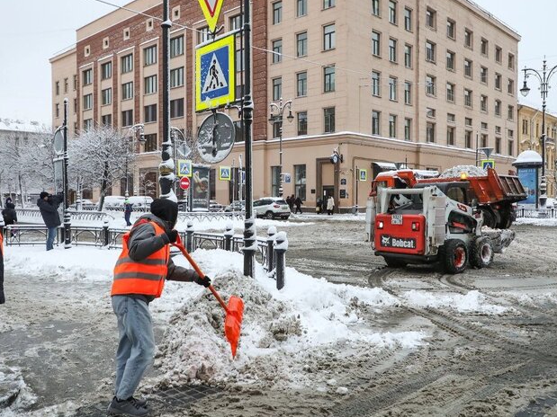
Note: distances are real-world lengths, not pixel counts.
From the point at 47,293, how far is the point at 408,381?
7.12 metres

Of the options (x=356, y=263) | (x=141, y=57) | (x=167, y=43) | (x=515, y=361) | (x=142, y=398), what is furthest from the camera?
(x=141, y=57)

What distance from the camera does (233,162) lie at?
43611mm

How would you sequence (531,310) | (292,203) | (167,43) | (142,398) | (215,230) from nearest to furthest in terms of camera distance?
(142,398) → (531,310) → (167,43) → (215,230) → (292,203)

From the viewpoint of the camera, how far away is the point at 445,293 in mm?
8794

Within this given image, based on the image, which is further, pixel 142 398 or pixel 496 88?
pixel 496 88

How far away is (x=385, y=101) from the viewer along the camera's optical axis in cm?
3841

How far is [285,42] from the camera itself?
38954 mm

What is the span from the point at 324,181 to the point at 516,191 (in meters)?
22.1

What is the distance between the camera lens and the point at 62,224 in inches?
594

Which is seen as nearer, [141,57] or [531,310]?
[531,310]

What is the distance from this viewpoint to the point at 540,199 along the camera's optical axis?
2985 cm

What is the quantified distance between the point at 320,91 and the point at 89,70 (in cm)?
3733

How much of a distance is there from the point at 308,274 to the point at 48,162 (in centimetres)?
4090

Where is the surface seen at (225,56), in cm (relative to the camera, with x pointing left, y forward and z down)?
(83, 749, -239)

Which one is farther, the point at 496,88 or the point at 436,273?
the point at 496,88

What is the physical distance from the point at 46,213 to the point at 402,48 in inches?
1327

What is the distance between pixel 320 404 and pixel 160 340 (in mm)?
2575

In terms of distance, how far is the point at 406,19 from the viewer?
4032cm

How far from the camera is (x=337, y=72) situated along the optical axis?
35.4m

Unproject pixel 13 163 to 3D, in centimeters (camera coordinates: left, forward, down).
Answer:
(2960, 5392, -508)

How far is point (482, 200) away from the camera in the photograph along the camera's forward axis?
14405mm

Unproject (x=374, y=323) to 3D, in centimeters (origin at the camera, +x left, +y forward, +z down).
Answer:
(-138, 680, 164)
